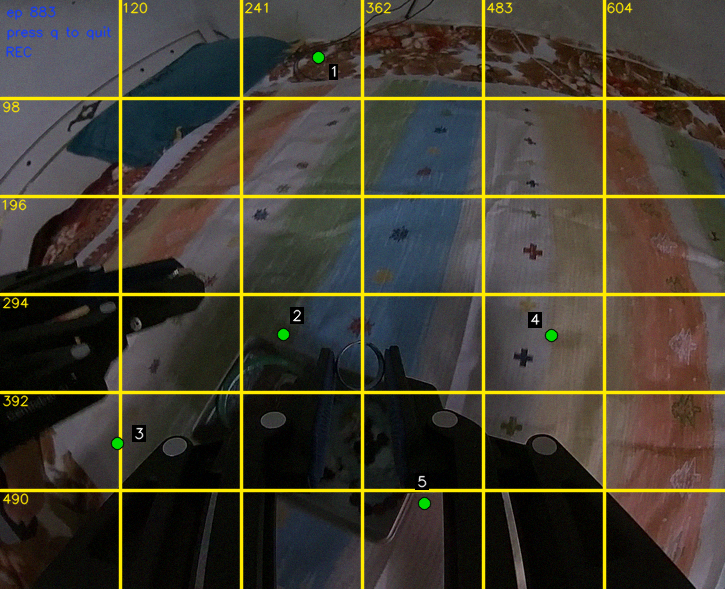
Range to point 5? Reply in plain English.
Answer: The camera sees point 5 at a depth of 7.2 inches.
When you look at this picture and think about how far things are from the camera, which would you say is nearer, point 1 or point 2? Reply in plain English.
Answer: Of point 1 and point 2, nearest the camera position is point 2.
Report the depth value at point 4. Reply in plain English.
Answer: In camera coordinates, point 4 has a depth of 9.3 inches.
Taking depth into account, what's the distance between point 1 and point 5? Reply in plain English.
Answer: The actual distance between point 1 and point 5 is close to 39.5 inches.
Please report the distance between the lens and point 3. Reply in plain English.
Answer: The picture puts point 3 at a depth of 9.0 inches.
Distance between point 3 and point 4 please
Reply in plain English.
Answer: The distance separating point 3 and point 4 is roughly 16.5 inches.
